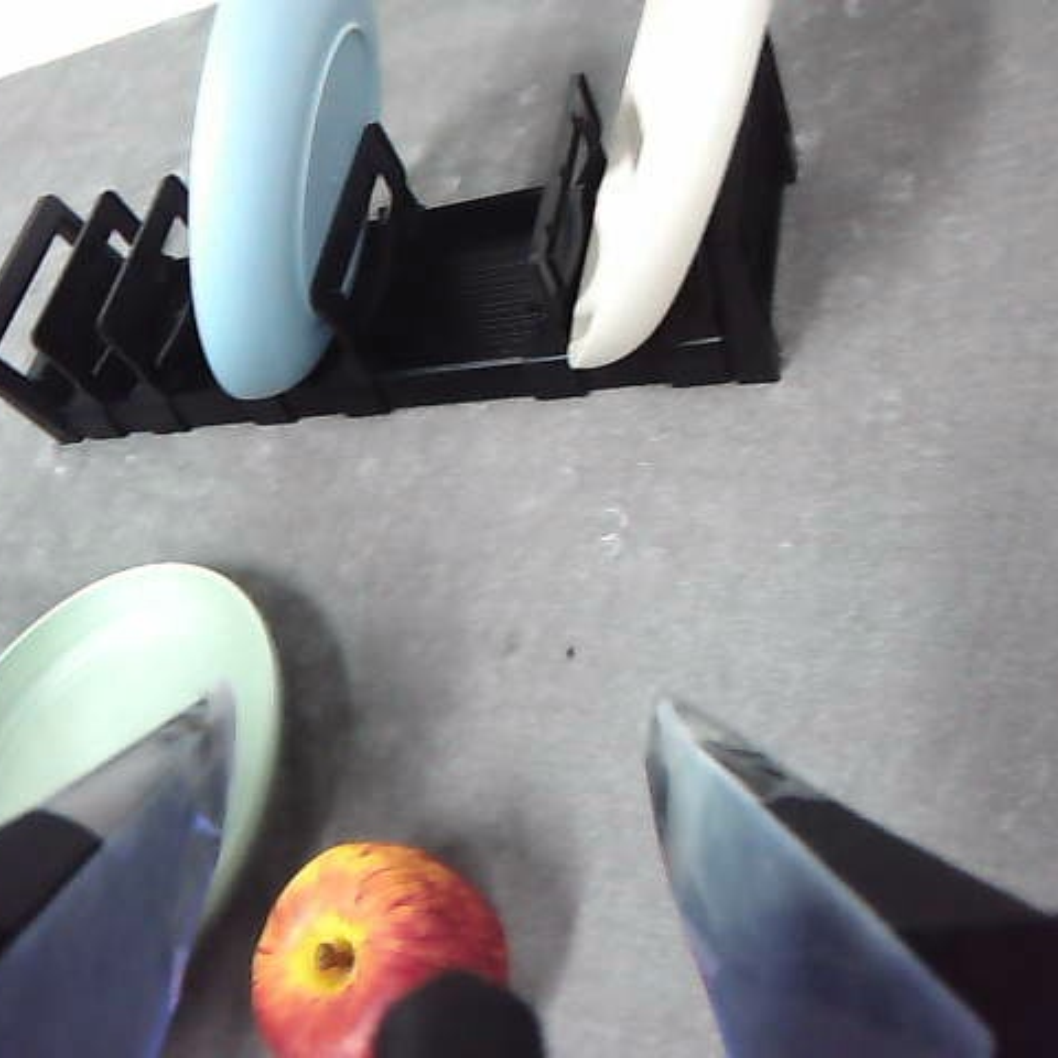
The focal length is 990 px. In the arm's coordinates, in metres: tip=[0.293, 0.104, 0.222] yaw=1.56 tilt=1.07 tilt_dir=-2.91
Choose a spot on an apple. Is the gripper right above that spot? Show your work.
Apple: pixel (371, 937)
Going straight down, the gripper lands at: (727, 1024)
Gap right in the picture ≈ -0.084 m
Gap up in the picture ≈ 0.016 m
Picture right, in the arm's axes = (cos(yaw), sin(yaw)) = (cos(1.56), sin(1.56)) = (0.011, 1.000)
Picture up, in the arm's axes = (-sin(yaw), cos(yaw)) = (-1.000, 0.011)
Move = gap right × picture right + gap up × picture up = -0.084 × (0.011, 1.000) + 0.016 × (-1.000, 0.011) = (-0.017, -0.084) m
Target = tip + move = (0.293, 0.104) + (-0.017, -0.084) = (0.276, 0.020) m
Distance to move = √((-0.017)² + (-0.084)²) = 0.086 m
Lined up (within 0.02 m)? 0.086 ≥ 0.02, so no
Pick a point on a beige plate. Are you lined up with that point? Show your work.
Beige plate: pixel (657, 166)
Going straight down, the gripper lands at: (727, 1024)
Gap right in the picture ≈ 0.039 m, after correcting for the viewing angle (in raw pixels, the point is left of the landing spot)
Gap up in the picture ≈ 0.190 m
Picture right, in the arm's axes = (cos(yaw), sin(yaw)) = (cos(1.56), sin(1.56)) = (0.011, 1.000)
Picture up, in the arm's axes = (-sin(yaw), cos(yaw)) = (-1.000, 0.011)
Move = gap right × picture right + gap up × picture up = 0.039 × (0.011, 1.000) + 0.190 × (-1.000, 0.011) = (-0.190, 0.041) m
Target = tip + move = (0.293, 0.104) + (-0.190, 0.041) = (0.103, 0.145) m
Distance to move = √((-0.190)² + 0.041²) = 0.194 m
Lined up (within 0.02 m)? 0.194 ≥ 0.02, so no
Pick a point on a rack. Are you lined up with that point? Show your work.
Rack: pixel (448, 289)
Going straight down, the gripper lands at: (727, 1024)
Gap right in the picture ≈ -0.074 m
Gap up in the picture ≈ 0.323 m
Picture right, in the arm's axes = (cos(yaw), sin(yaw)) = (cos(1.56), sin(1.56)) = (0.011, 1.000)
Picture up, in the arm's axes = (-sin(yaw), cos(yaw)) = (-1.000, 0.011)
Move = gap right × picture right + gap up × picture up = -0.074 × (0.011, 1.000) + 0.323 × (-1.000, 0.011) = (-0.324, -0.070) m
Target = tip + move = (0.293, 0.104) + (-0.324, -0.070) = (-0.031, 0.034) m
Distance to move = √((-0.324)² + (-0.070)²) = 0.331 m
Lined up (within 0.02 m)? 0.331 ≥ 0.02, so no
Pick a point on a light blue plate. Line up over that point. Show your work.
Light blue plate: pixel (283, 186)
Going straight down, the gripper lands at: (727, 1024)
Gap right in the picture ≈ -0.088 m
Gap up in the picture ≈ 0.250 m
Picture right, in the arm's axes = (cos(yaw), sin(yaw)) = (cos(1.56), sin(1.56)) = (0.011, 1.000)
Picture up, in the arm's axes = (-sin(yaw), cos(yaw)) = (-1.000, 0.011)
Move = gap right × picture right + gap up × picture up = -0.088 × (0.011, 1.000) + 0.250 × (-1.000, 0.011) = (-0.251, -0.085) m
Target = tip + move = (0.293, 0.104) + (-0.251, -0.085) = (0.042, 0.019) m
Distance to move = √((-0.251)² + (-0.085)²) = 0.265 m
Lined up before the move (within 0.02 m)? 0.265 ≥ 0.02, so no
